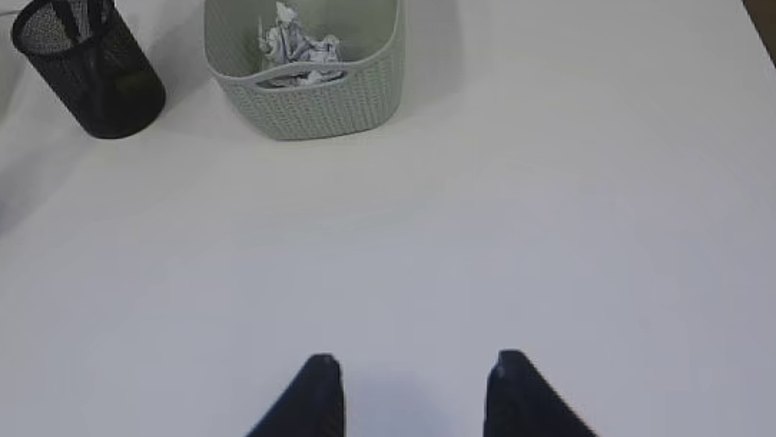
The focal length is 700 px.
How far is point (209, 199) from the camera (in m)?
0.572
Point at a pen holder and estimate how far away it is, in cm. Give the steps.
Location: (96, 70)
Opposite edges: (55, 92), (128, 31)
Apparent span = √((128 − 55)² + (92 − 31)²) = 95 px
True span ≈ 7.6 cm
Depth = focal length × true span ÷ apparent span = 700 × 7.6 ÷ 95 = 56.0 cm
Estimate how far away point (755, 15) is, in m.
1.477
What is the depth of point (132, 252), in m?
0.554
